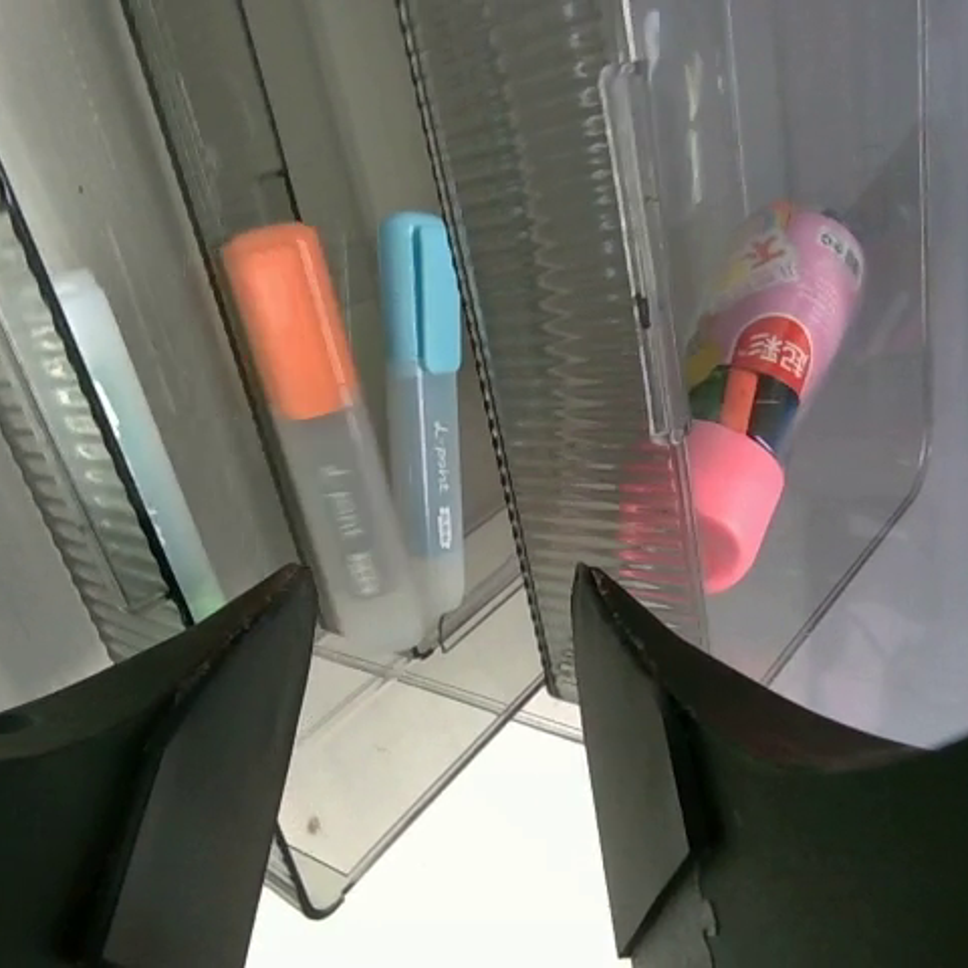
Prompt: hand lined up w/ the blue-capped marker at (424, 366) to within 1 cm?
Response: No.

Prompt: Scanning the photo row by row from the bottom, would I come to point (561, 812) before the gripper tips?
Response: Yes.

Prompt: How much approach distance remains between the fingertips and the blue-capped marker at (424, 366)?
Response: Approx. 8.4 cm.

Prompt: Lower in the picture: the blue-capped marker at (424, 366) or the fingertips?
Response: The fingertips.

